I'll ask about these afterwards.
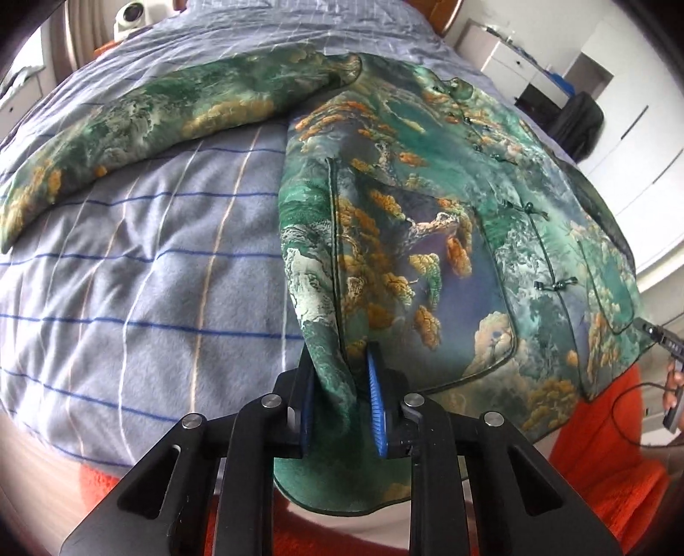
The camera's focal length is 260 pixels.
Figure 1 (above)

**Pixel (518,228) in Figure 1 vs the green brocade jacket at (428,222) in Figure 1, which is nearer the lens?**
The green brocade jacket at (428,222) in Figure 1, it seems.

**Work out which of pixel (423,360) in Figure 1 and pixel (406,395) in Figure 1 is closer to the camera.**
The closer one is pixel (406,395) in Figure 1.

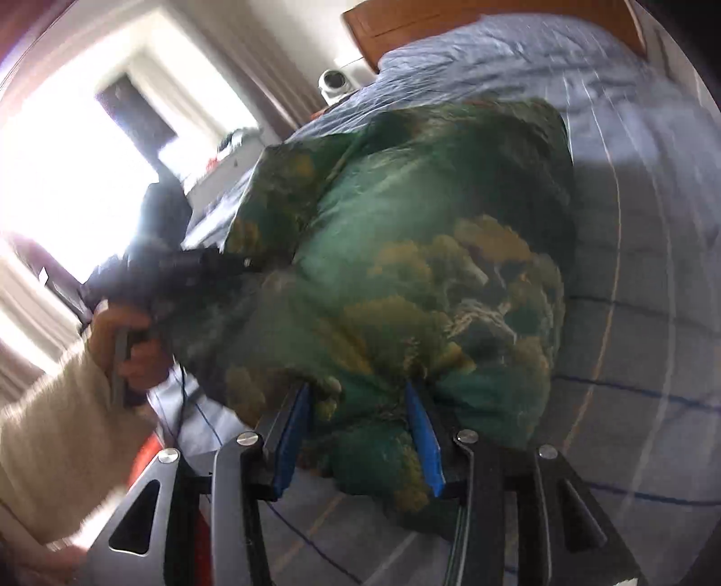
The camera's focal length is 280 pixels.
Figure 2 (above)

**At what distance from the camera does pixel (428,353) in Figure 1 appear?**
It's roughly 0.139 meters from the lens.

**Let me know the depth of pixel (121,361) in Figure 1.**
Pixel (121,361) in Figure 1 sits about 0.112 meters away.

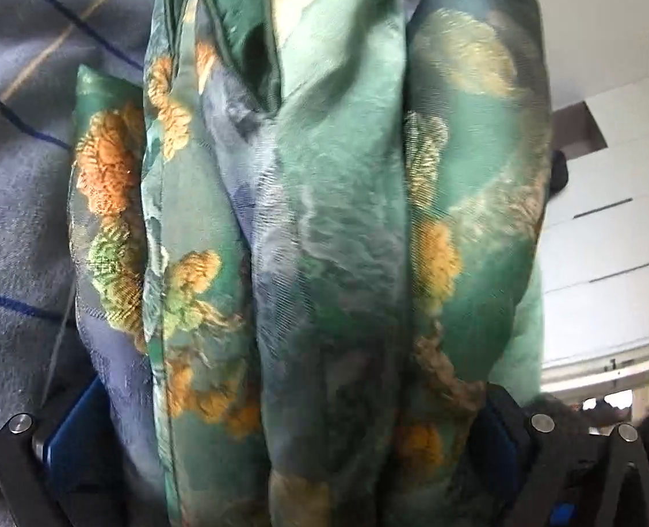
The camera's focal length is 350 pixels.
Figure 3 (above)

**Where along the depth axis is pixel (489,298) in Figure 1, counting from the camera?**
Its depth is about 0.168 meters.

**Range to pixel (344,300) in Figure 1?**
It's about 0.130 meters away.

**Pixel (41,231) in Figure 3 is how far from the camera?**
It's 0.069 meters away.

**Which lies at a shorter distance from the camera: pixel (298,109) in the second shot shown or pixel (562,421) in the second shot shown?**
Pixel (562,421) in the second shot shown, it seems.

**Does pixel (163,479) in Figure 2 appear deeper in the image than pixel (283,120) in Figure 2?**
No

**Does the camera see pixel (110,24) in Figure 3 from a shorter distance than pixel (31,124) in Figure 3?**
No

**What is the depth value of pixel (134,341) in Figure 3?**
Pixel (134,341) in Figure 3 sits about 0.066 meters away.

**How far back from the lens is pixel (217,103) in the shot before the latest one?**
About 1.662 meters from the camera.

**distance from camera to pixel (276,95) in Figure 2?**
Its depth is about 1.613 meters.

